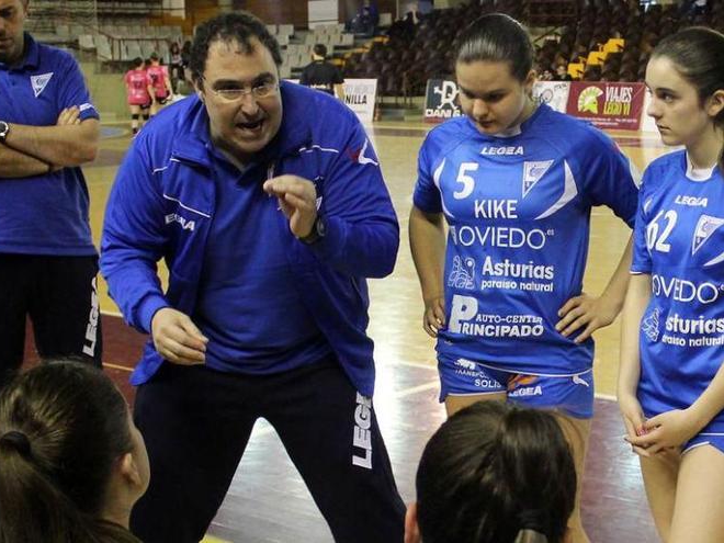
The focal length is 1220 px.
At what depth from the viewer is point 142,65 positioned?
28473mm

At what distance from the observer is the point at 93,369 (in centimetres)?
259

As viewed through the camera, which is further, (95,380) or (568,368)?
(568,368)

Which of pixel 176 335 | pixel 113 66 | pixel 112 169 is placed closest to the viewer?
pixel 176 335

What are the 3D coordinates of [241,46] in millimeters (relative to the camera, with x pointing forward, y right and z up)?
(3104, -306, 573)

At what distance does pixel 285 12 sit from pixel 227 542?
3632 cm

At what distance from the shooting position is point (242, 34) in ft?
10.2

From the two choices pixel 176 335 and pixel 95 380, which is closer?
pixel 95 380

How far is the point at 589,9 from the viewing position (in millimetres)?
30365

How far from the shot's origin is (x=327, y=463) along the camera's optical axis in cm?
332

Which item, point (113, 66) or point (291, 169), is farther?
point (113, 66)

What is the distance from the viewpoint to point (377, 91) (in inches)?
1168

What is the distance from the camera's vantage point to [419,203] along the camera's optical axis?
384 cm

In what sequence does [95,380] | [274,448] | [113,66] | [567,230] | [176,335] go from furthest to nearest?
[113,66] > [274,448] > [567,230] > [176,335] > [95,380]

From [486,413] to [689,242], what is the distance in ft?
4.15

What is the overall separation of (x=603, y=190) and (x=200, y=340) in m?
1.32

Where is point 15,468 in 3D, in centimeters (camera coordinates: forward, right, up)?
(220, -63, -36)

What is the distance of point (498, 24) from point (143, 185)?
1081mm

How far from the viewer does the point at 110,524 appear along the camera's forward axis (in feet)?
7.45

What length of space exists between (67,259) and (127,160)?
86cm

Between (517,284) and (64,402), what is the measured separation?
1548 mm

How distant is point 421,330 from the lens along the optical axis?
7903 mm

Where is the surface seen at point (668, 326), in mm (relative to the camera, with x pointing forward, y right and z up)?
(3105, 778, -139)
